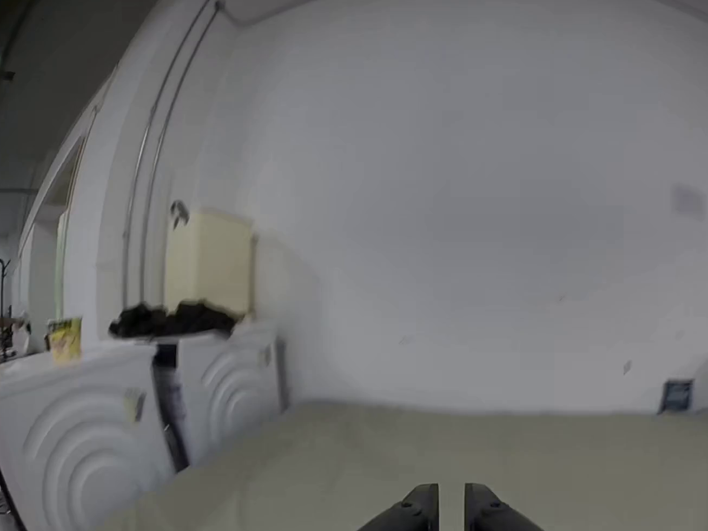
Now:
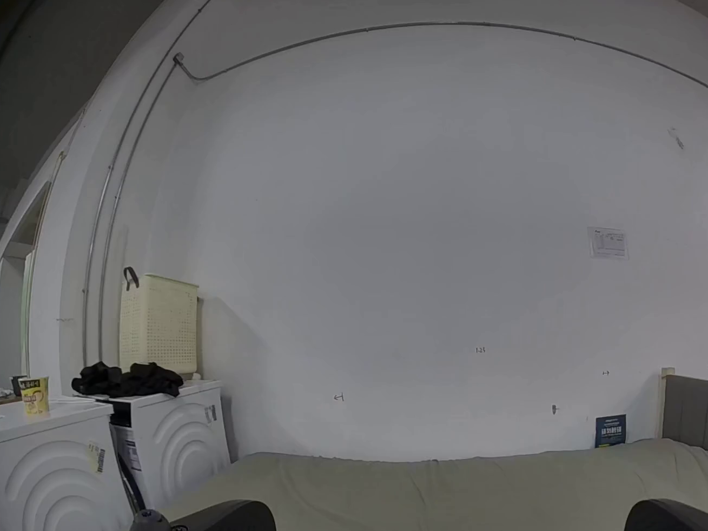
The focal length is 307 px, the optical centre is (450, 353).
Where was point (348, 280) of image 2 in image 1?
[421, 218]
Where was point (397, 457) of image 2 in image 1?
[464, 408]
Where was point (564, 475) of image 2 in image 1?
[641, 434]
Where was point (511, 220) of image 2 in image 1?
[593, 170]
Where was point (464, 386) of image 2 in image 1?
[540, 336]
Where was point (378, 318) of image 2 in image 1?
[453, 259]
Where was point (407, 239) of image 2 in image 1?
[485, 180]
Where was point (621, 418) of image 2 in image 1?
[689, 383]
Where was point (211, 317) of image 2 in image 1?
[265, 257]
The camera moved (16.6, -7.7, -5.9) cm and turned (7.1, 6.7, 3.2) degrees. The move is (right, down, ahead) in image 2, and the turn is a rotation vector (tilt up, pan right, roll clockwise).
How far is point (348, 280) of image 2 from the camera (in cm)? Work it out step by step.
Match in image 1: (421, 218)
Lens distortion: too large to triangulate
Estimated depth ≈ 133.1 cm
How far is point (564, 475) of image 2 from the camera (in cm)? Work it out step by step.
Match in image 1: (641, 434)
Lens distortion: too large to triangulate
Estimated depth ≈ 102.8 cm
